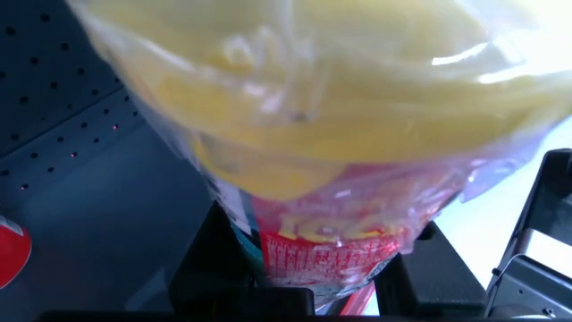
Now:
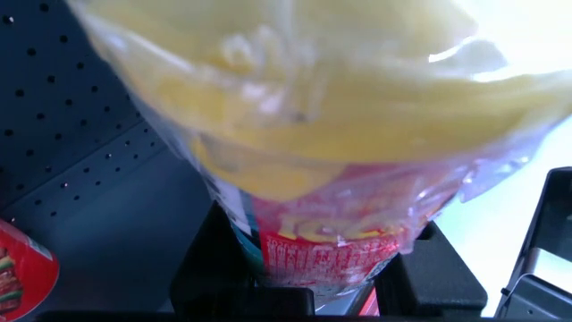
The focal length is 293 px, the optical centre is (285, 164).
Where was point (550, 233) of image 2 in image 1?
[544, 214]
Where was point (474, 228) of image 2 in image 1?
[468, 209]
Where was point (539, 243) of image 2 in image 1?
[532, 224]
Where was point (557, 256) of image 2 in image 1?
[550, 237]
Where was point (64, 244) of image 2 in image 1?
[38, 219]
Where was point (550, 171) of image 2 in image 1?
[547, 152]
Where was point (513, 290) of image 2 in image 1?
[504, 270]
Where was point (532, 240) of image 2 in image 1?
[525, 221]
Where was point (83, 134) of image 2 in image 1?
[54, 99]
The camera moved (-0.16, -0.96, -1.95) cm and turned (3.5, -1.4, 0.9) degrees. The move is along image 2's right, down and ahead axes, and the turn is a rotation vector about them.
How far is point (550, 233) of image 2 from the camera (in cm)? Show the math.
Match in image 1: (544, 214)
Lens distortion: small
Corrected for the turn = (544, 214) rotated by (-3.5, 1.4, -0.9) degrees = (561, 230)
Shift in x = 561 − 550 = 11 px
Pixels from centre = 561 − 285 = 276 px
Depth = (focal length × move right − pixels from centre × move ahead) / shift = (293 × (-0.16) − 276 × (-1.95)) / 11 = (-46.88 − (-538.2)) / 11 = 491.32 / 11 = 44.7 cm
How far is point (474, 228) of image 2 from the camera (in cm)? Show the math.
Match in image 1: (468, 209)
Lens distortion: small
Corrected for the turn = (468, 209) rotated by (-3.5, 1.4, -0.9) degrees = (481, 225)
Shift in x = 481 − 474 = 7 px, too small to triangulate
Depth ≈ 48.3 cm
